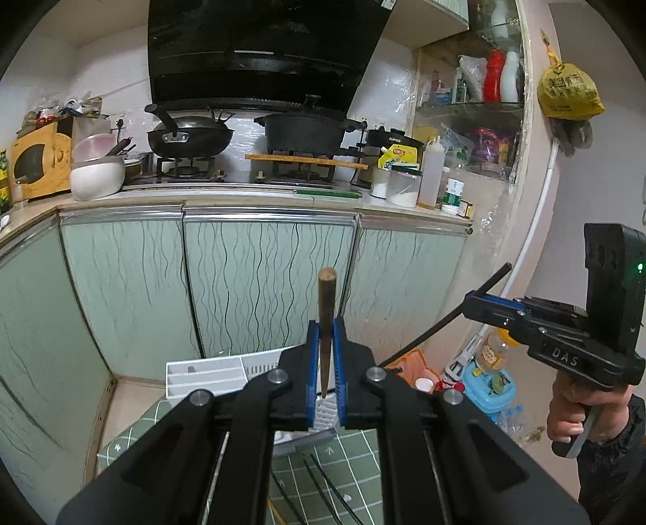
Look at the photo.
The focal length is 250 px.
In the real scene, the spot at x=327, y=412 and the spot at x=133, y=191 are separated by 698 millimeters, point to point.
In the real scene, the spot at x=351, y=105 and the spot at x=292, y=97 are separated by 306 millimeters, point to point.
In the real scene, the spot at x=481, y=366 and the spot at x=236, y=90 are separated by 1516 millimeters, point to point.
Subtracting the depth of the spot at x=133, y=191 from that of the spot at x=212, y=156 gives 250 millimeters.
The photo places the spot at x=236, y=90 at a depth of 803 millimeters.
